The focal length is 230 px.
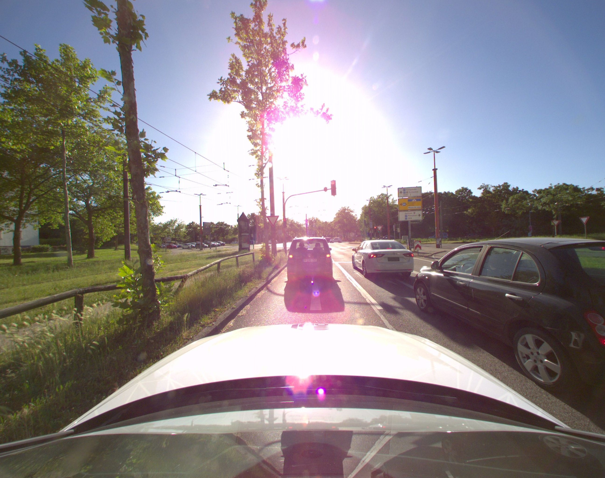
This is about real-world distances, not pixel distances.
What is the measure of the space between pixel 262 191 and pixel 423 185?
1649cm

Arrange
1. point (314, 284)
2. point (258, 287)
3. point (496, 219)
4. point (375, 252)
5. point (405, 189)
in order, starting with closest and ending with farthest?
point (258, 287) → point (314, 284) → point (375, 252) → point (405, 189) → point (496, 219)

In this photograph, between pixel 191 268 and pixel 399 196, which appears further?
pixel 399 196

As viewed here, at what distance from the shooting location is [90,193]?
24.3m

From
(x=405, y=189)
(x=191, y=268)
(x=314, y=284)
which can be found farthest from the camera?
(x=405, y=189)

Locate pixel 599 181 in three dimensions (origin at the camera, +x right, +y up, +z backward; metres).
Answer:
(40.26, 7.68, -31.14)

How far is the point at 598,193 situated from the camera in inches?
1975

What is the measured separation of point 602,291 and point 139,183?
18.8ft

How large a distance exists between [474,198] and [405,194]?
57373 mm

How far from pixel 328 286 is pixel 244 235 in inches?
966

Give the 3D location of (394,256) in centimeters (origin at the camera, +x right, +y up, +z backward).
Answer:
(317, -68, -816)

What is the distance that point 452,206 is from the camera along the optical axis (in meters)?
60.2

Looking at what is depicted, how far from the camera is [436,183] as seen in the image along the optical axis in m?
29.0

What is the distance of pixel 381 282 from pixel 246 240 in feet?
82.2

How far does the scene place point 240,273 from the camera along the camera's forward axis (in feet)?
25.0

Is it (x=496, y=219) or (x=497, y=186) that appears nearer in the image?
(x=496, y=219)

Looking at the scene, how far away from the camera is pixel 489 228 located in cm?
6132

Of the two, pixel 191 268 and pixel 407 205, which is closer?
pixel 191 268

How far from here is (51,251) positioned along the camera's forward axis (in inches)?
1495

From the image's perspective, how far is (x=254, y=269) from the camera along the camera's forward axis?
9429mm

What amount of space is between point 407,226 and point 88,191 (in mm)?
69484

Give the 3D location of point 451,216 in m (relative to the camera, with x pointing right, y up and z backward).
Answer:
(38.73, 5.51, -60.74)

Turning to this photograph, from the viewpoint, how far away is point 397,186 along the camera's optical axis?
22.2 meters
